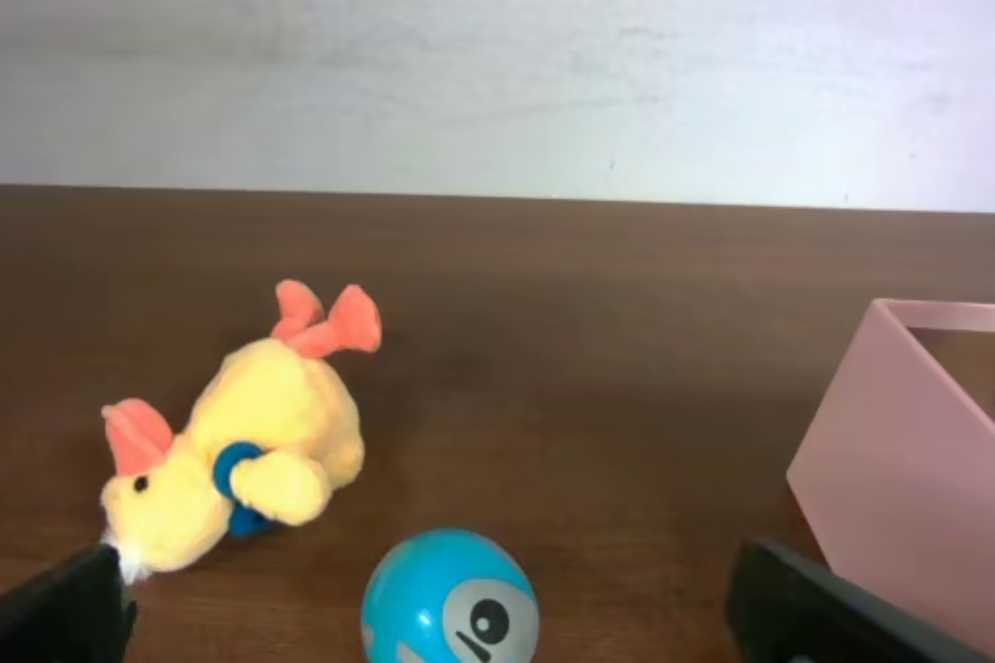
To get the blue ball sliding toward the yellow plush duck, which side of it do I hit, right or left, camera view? right
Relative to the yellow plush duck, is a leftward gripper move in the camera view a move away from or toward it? toward
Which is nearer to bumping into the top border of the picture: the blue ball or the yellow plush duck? the yellow plush duck
